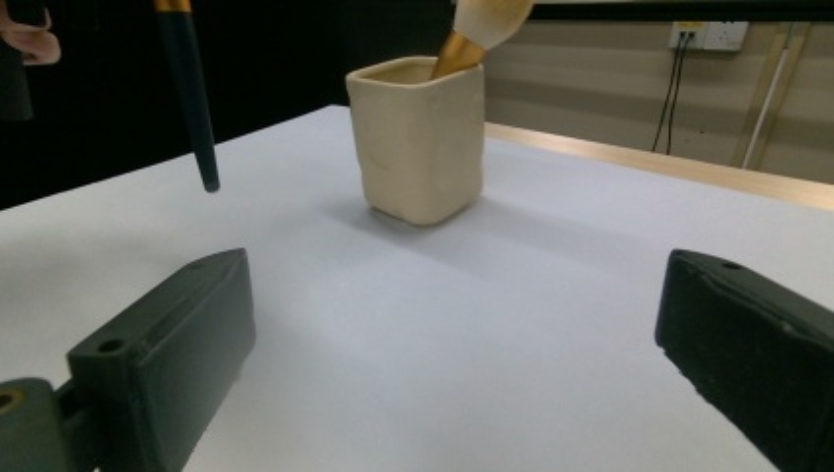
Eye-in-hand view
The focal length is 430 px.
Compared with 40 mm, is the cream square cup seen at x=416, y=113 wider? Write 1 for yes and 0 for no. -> 1
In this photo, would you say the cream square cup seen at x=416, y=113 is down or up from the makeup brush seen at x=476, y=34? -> Down
